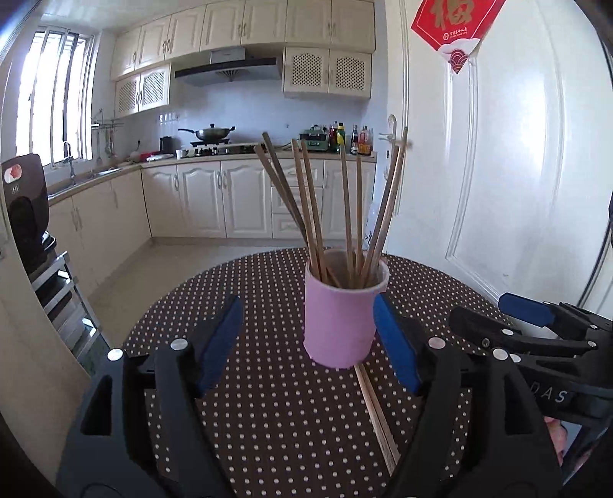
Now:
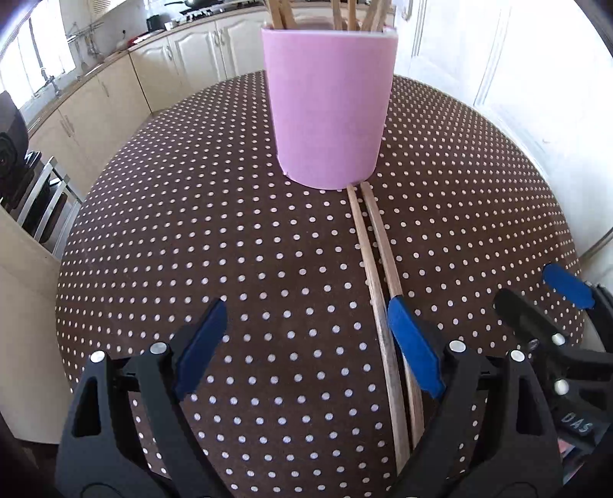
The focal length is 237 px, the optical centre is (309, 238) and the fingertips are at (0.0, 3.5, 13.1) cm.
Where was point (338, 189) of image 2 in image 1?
[348, 367]
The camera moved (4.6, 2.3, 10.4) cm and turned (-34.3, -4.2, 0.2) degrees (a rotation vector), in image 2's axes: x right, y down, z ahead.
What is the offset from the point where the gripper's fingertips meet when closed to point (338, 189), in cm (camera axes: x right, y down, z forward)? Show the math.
Same point in image 1: (348, 367)
Lens distortion: too large to triangulate
Depth by eye ≈ 16.4 cm
Right of the camera = (x - centre x) × depth / focal length = (338 - 309) × 16.4 / 237 = 2.0 cm
Down from the camera = (y - centre y) × depth / focal length = (189 - 238) × 16.4 / 237 = -3.4 cm
From the fingertips = (right, down, depth) - fingertips = (2.0, -3.4, 16.4) - (0.0, 3.5, 13.1) = (2.0, -6.9, 3.3) cm
Between the fingers? no
